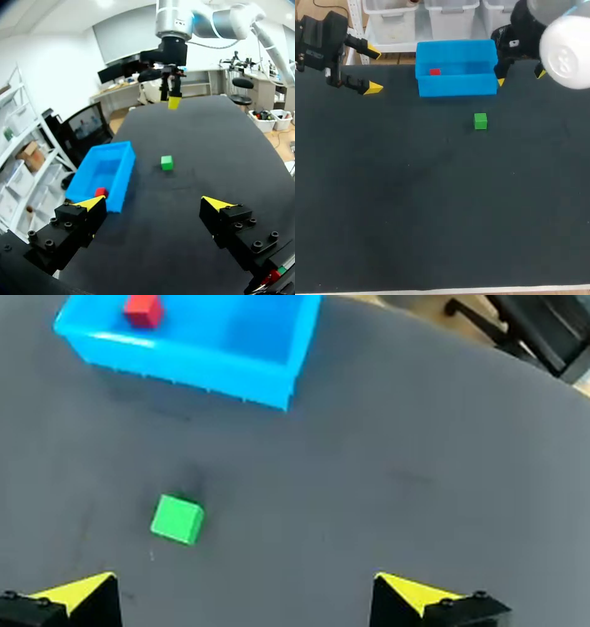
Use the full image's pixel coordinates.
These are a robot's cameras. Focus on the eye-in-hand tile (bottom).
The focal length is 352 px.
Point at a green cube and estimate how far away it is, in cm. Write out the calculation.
Pixel: (179, 520)
Endpoints: (171, 539), (184, 500)
Size in pixels = sqrt((184 - 171)^2 + (539 - 500)^2) = 41 px
Physical size ≈ 3.1 cm
Depth = focal length * physical size / size in pixels = 352 * 3.1 / 41 = 26.6 cm
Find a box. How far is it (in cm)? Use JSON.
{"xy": [189, 373], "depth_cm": 28.8}
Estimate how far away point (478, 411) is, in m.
0.300
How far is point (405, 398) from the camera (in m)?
0.305
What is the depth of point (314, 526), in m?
0.274
